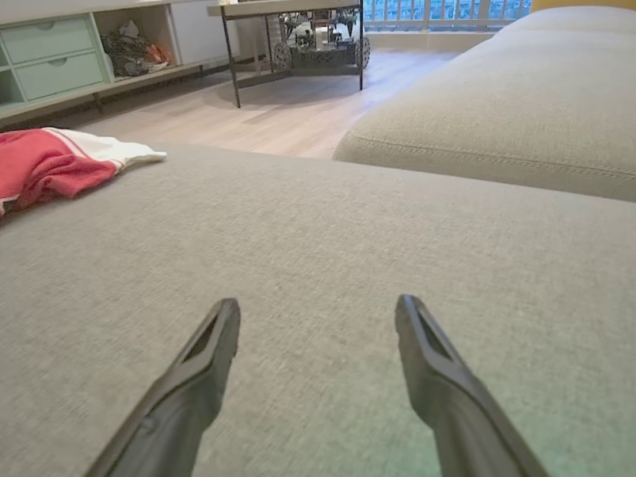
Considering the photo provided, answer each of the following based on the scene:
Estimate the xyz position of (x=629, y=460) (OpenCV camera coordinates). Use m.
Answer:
(0.088, 0.063, 0.103)

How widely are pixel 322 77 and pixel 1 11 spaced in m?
1.785

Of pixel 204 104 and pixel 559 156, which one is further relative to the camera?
pixel 204 104

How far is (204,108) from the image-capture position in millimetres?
2212

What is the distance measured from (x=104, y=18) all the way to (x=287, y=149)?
1.593 meters

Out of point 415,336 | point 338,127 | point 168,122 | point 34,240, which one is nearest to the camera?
point 415,336

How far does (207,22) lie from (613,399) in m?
2.911

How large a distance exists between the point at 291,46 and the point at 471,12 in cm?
170.3

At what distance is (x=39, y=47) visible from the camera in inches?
70.72

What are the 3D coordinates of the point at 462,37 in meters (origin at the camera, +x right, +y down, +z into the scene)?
(1.226, -1.691, 3.460)

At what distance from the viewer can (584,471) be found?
0.336 feet

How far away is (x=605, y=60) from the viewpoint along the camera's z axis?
727 millimetres

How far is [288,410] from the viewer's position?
12.6 centimetres

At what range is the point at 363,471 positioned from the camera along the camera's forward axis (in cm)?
10.7

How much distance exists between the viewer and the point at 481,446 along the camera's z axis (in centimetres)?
6.4

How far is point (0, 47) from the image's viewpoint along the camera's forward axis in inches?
65.92

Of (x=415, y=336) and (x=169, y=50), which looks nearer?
(x=415, y=336)

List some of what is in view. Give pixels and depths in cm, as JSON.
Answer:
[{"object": "table", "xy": [298, 5], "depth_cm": 198.1}]
